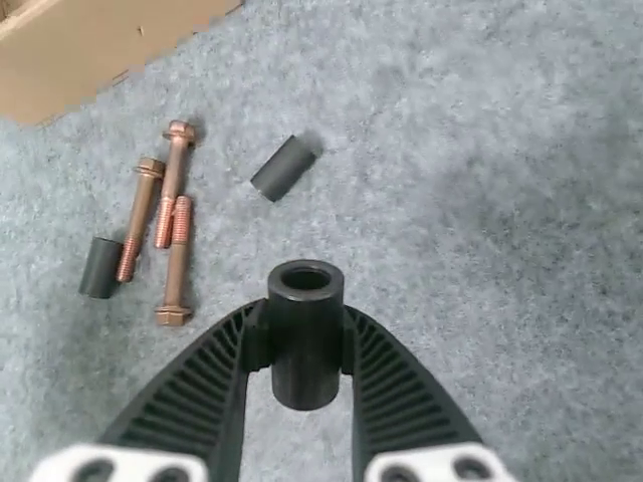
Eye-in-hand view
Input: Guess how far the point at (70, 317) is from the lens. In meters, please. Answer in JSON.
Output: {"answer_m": 0.280}
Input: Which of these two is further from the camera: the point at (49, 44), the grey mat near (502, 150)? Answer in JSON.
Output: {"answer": "point at (49, 44)"}
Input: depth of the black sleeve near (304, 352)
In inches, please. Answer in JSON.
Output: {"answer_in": 4.5}
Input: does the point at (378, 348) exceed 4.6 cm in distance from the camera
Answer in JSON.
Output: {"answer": true}
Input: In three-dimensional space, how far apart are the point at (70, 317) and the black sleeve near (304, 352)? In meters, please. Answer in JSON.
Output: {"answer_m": 0.226}
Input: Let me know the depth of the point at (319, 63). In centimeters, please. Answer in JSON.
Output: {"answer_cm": 25.7}
